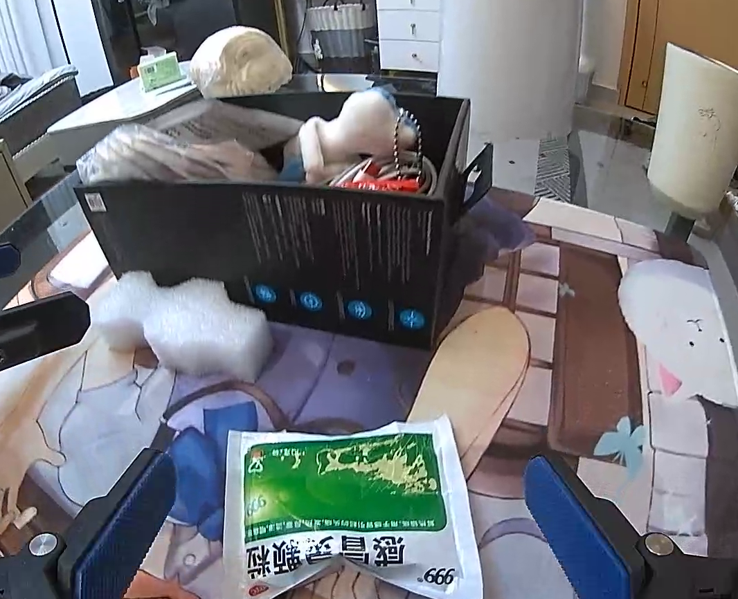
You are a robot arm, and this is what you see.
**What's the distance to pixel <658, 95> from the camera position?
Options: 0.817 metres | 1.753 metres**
1.753 metres

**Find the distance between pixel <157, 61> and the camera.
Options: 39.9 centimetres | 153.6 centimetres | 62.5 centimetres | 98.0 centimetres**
98.0 centimetres

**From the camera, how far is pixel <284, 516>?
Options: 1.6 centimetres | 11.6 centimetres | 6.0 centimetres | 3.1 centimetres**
11.6 centimetres

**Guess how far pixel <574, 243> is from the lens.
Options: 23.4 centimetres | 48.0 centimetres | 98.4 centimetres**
23.4 centimetres

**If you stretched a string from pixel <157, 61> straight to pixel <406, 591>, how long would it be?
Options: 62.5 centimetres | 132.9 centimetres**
132.9 centimetres

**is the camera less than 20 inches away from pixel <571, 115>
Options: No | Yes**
Yes

